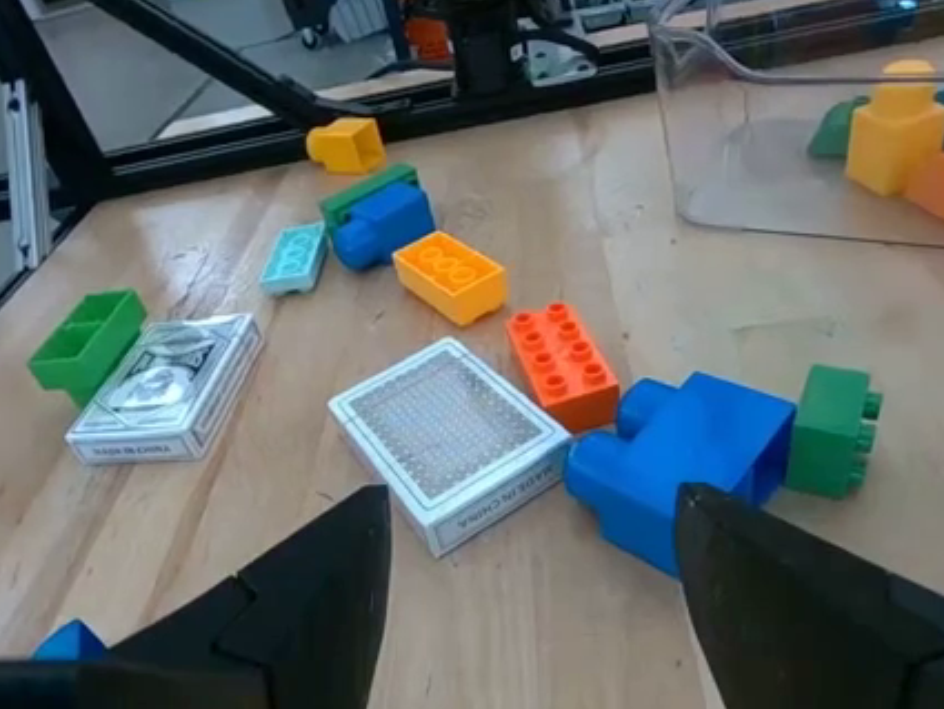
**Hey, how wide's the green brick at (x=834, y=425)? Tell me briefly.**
Just about 24 millimetres.

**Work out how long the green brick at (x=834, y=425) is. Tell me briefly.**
I'd say 44 millimetres.

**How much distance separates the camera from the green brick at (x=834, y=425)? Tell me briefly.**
Close to 229 millimetres.

